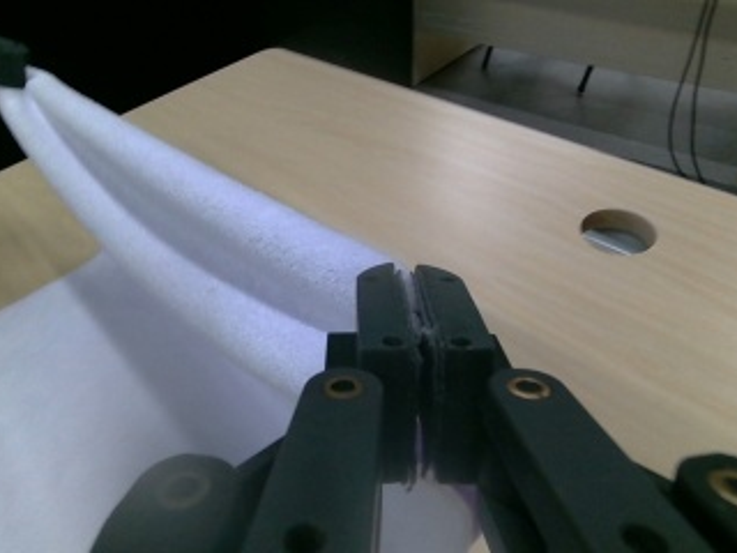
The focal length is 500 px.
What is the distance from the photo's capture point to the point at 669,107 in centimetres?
159.3

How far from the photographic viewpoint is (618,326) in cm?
30.0

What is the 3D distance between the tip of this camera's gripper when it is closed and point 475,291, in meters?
0.23

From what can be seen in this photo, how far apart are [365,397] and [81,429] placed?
0.30m

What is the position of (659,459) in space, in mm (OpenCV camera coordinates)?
(141, 89, 243)

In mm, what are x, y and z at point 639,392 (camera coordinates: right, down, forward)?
(145, 62, 269)

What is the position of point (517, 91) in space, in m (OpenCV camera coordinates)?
(0.532, -0.665, 1.798)

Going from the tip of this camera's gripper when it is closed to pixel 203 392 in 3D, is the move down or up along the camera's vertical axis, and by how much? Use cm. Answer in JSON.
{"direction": "down", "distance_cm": 6.3}

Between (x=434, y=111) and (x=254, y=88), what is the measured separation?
0.767ft

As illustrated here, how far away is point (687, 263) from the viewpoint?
32.7cm

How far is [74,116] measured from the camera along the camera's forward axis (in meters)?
0.26

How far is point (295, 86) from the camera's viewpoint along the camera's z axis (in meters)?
0.59

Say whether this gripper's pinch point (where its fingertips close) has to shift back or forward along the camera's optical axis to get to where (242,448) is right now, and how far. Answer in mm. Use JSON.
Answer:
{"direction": "forward", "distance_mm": 162}

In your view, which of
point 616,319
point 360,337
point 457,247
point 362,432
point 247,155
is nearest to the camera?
point 362,432

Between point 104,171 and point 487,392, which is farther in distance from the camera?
point 104,171

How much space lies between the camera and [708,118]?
152.3 centimetres

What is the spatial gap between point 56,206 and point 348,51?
97.6 centimetres

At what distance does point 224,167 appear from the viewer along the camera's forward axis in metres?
0.49

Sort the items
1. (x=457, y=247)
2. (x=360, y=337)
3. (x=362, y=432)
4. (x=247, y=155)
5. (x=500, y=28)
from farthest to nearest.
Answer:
1. (x=500, y=28)
2. (x=247, y=155)
3. (x=457, y=247)
4. (x=360, y=337)
5. (x=362, y=432)

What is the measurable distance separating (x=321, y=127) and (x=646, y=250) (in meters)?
0.32

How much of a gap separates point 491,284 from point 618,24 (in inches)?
49.69

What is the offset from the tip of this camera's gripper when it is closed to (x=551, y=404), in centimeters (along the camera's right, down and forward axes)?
(1.7, 0.8, -4.6)

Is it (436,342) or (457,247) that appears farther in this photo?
(457,247)

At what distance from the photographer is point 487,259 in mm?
352

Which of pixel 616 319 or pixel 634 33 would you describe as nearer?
pixel 616 319

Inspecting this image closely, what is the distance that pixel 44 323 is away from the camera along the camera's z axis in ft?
1.20

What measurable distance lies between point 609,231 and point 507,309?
113 mm
